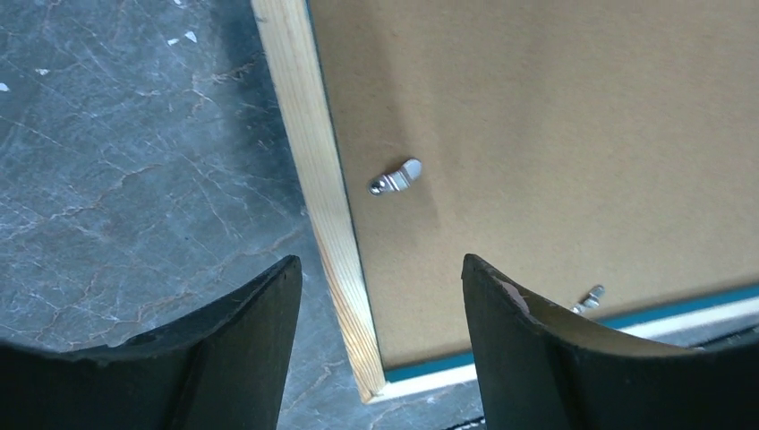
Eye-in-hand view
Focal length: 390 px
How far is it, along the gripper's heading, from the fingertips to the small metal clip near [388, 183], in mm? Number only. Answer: 34
